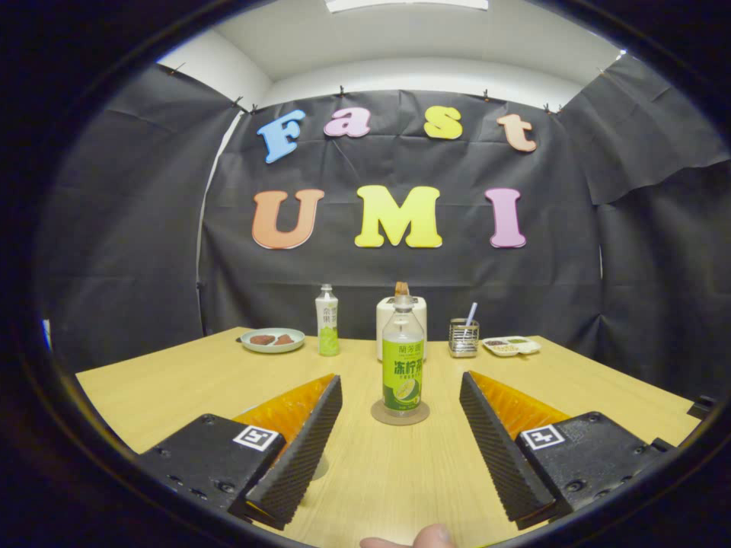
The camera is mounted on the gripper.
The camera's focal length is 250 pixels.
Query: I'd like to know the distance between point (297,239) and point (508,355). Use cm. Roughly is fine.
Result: 88 centimetres
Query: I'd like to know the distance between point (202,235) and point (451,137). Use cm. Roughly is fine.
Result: 126 centimetres
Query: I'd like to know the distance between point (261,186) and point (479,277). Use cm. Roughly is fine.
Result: 105 centimetres
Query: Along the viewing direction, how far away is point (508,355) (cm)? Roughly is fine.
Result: 55 centimetres
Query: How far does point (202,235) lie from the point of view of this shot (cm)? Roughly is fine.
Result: 97 centimetres
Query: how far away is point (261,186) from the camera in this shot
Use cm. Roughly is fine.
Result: 99 centimetres
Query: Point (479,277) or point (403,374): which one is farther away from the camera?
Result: Point (479,277)
